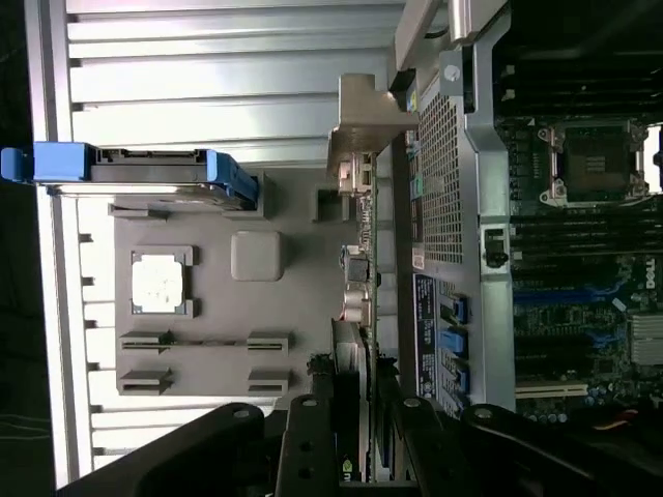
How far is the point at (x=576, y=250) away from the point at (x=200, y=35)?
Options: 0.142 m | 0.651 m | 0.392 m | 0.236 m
0.392 m
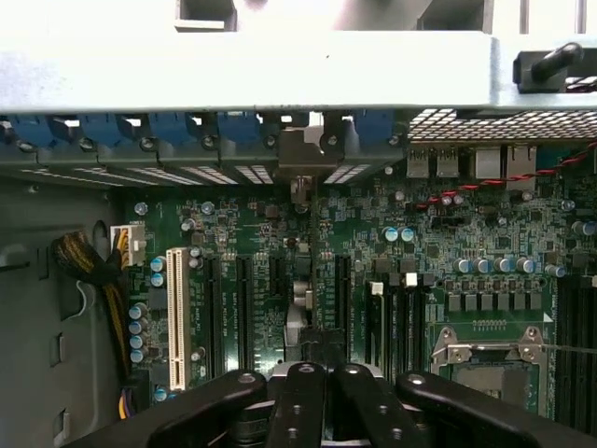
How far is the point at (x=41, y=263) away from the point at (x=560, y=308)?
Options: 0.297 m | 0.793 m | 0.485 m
0.297 m
